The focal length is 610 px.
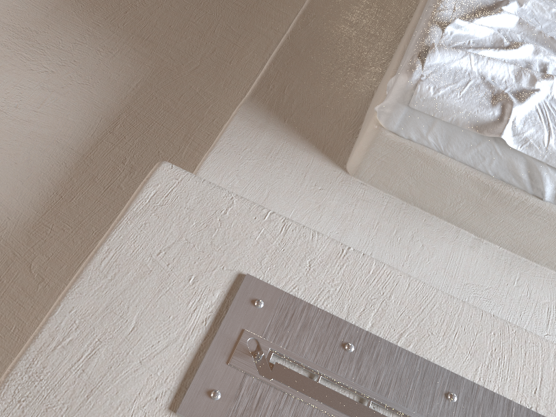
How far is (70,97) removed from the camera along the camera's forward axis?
2.08 metres

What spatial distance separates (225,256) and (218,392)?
277 mm

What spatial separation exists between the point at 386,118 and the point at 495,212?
1.38 ft

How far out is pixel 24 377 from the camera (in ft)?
3.23

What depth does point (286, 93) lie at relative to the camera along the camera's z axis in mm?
2030

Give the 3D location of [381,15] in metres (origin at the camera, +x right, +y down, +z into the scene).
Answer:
(0.40, -0.75, 2.39)

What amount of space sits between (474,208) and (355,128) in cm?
47

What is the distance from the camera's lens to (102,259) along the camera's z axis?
114 centimetres

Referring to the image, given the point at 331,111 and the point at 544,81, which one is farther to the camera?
the point at 331,111

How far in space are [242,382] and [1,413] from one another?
39 cm

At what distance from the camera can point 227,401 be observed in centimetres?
103

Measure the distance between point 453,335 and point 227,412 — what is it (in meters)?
0.48

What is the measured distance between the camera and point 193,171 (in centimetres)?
202

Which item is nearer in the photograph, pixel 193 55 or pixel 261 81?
pixel 261 81

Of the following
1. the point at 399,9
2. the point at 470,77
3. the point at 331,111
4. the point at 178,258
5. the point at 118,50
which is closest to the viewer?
the point at 178,258

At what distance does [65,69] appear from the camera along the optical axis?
2145 millimetres

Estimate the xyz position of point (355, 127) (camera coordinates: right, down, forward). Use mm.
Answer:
(253, -266, 2008)

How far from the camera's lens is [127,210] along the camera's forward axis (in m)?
1.21

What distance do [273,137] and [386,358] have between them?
94 centimetres

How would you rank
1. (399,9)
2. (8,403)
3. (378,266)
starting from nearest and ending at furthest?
(8,403) → (378,266) → (399,9)

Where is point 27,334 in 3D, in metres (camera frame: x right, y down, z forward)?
(-0.67, 0.34, 1.60)

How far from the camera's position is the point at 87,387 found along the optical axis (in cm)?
100

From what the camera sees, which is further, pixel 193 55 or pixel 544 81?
pixel 193 55
